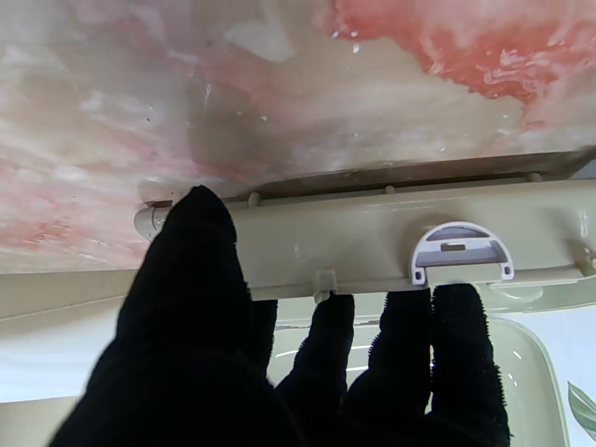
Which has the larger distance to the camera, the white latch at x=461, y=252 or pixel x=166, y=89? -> the white latch at x=461, y=252
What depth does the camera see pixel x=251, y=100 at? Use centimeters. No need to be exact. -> 13 cm
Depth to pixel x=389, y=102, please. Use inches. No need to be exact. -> 6 in
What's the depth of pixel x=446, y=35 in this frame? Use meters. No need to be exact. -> 0.11 m
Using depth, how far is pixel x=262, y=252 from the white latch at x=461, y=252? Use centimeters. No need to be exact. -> 8 cm
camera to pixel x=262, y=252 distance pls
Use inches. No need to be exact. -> 6 in
